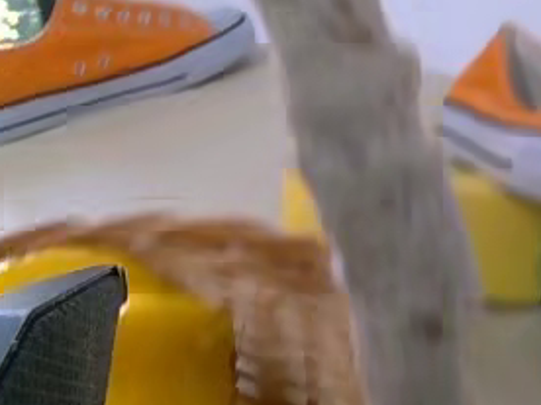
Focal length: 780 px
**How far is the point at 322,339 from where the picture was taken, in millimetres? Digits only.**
226

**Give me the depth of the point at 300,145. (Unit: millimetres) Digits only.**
91

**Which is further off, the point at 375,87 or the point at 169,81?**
point at 169,81

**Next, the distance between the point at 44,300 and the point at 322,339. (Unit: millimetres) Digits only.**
152

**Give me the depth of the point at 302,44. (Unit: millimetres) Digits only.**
85

